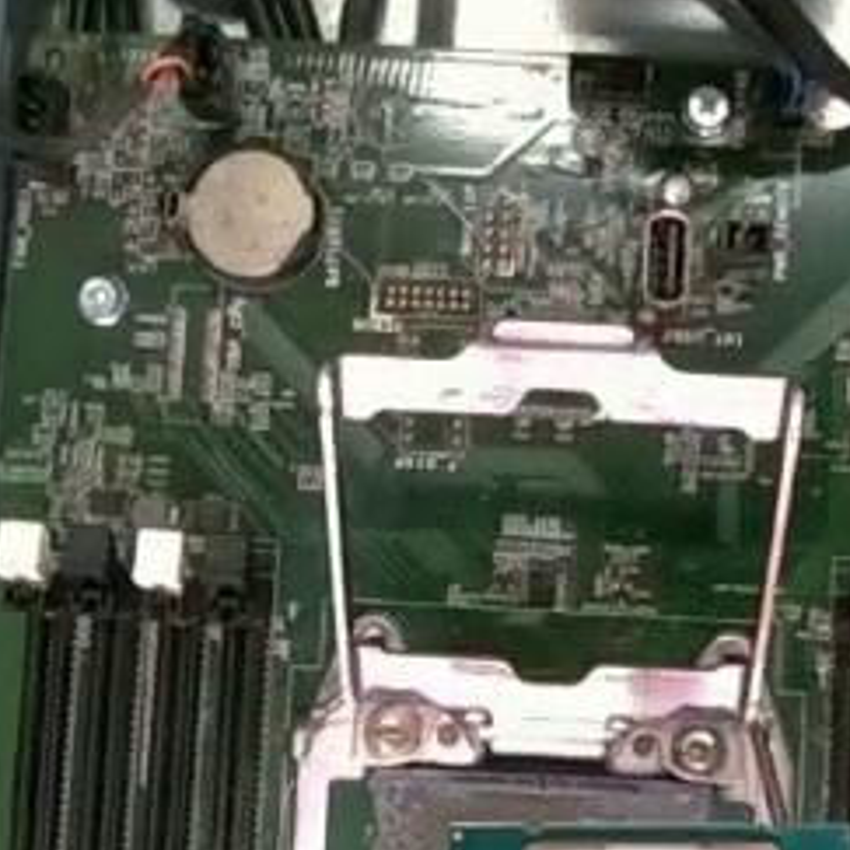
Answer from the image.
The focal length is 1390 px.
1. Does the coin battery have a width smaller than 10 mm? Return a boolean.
False
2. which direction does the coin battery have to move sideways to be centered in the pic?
Right.
